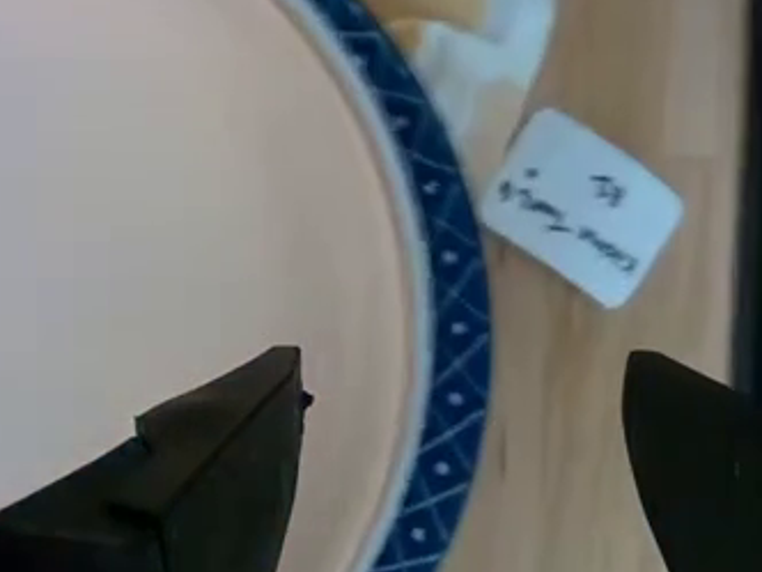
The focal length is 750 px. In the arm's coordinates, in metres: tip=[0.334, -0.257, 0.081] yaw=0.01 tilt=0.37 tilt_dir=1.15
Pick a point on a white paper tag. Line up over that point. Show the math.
White paper tag: pixel (579, 203)
Spot straight below the gripper: (378, 339)
Offset right in the picture ≈ 0.059 m
Offset up in the picture ≈ 0.032 m
Picture right, in the arm's axes = (cos(yaw), sin(yaw)) = (cos(0.01), sin(0.01)) = (1.000, 0.010)
Picture up, in the arm's axes = (-sin(yaw), cos(yaw)) = (-0.010, 1.000)
Move = offset right * picture right + offset up * picture up = 0.059 * (1.000, 0.010) + 0.032 * (-0.010, 1.000) = (0.059, 0.033) m
New position = tip + move = (0.334, -0.257) + (0.059, 0.033) = (0.393, -0.224) m
Length of the move = sqrt(0.059^2 + 0.033^2) = 0.068 m
Already lined up (within 0.02 m)? 0.068 >= 0.02, so no
